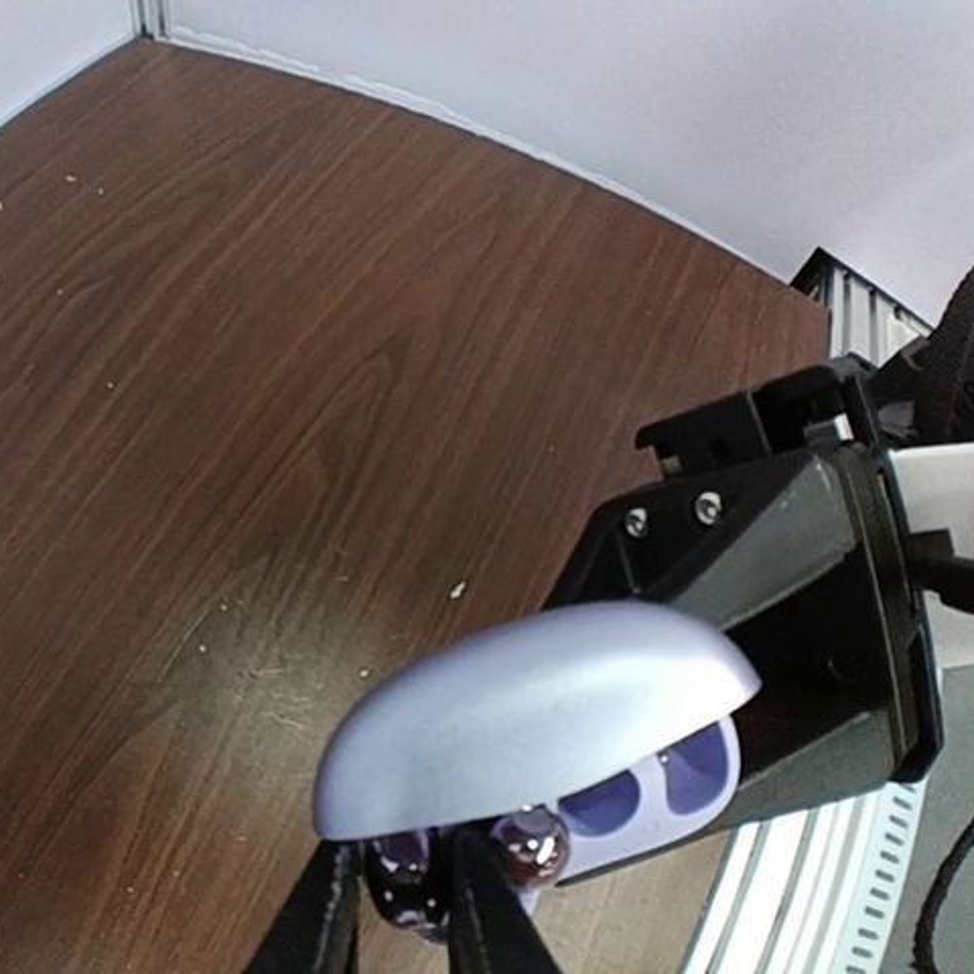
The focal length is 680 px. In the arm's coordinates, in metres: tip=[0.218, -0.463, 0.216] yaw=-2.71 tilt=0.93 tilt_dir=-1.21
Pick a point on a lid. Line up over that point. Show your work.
Lid: at (542, 701)
Going straight down, the gripper lands at: (405, 862)
Error right in the picture ≈ 0.012 m
Error up in the picture ≈ 0.019 m
Picture right, in the arm's axes = (cos(yaw), sin(yaw)) = (cos(-2.71), sin(-2.71)) = (-0.908, -0.418)
Picture up, in the arm's axes = (-sin(yaw), cos(yaw)) = (0.418, -0.908)
Move = error right × picture right + error up × picture up = 0.012 × (-0.908, -0.418) + 0.019 × (0.418, -0.908) = (-0.003, -0.022) m
Goal = tip + move = (0.218, -0.463) + (-0.003, -0.022) = (0.215, -0.485) m
Distance to move = √((-0.003)² + (-0.022)²) = 0.022 m
Lined up already (within 0.02 m)? 0.022 ≥ 0.02, so no
